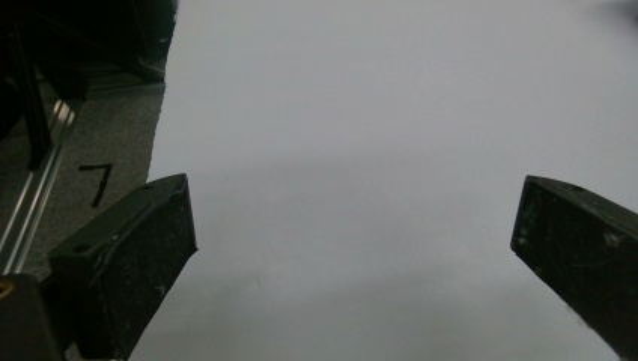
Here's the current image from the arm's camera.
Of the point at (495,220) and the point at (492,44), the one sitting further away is the point at (492,44).
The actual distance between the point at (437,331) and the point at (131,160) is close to 1228 mm.
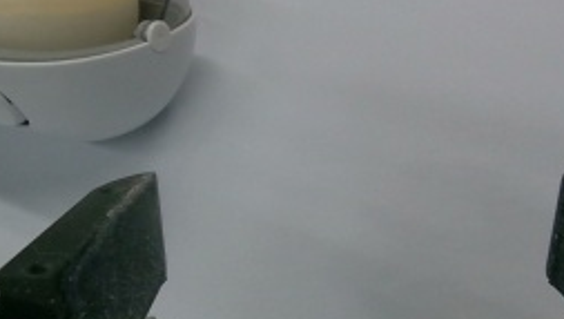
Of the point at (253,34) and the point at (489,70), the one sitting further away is the point at (253,34).
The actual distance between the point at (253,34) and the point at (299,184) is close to 88 mm.
